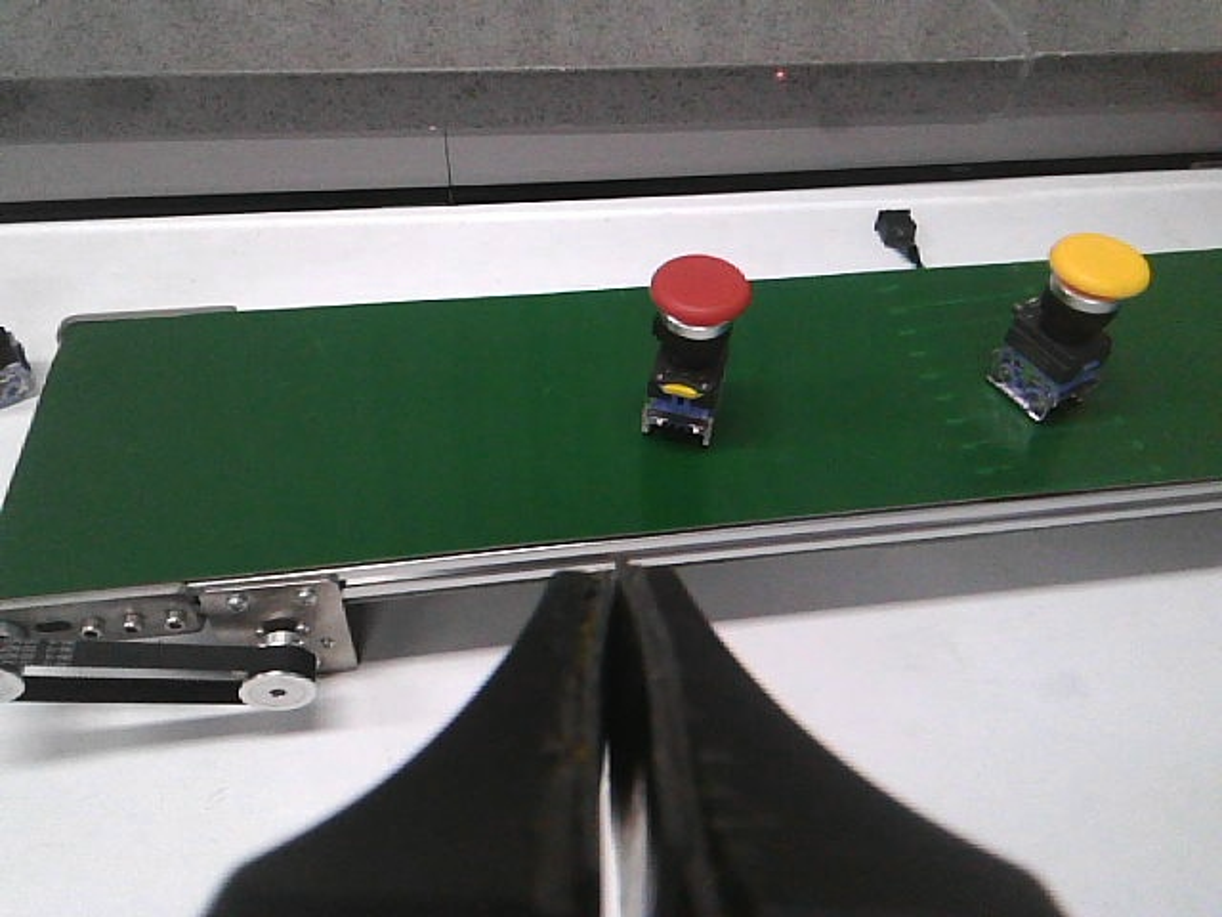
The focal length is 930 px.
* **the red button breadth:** 3.7 cm
